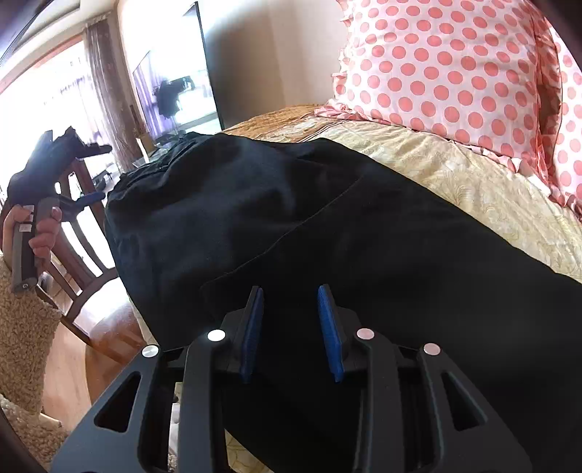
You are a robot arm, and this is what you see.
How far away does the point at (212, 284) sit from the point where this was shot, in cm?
13.7
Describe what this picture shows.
A gripper's dark fingers reach over a black garment spread on a bed with polka-dot pillows, while a person in a fuzzy beige sleeve holds another dark gripper device at the left.
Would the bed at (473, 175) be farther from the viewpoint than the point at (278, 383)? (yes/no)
yes
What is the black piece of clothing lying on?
The black piece of clothing is lying on a bed with a cream-coloured cover.
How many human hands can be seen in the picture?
One hand
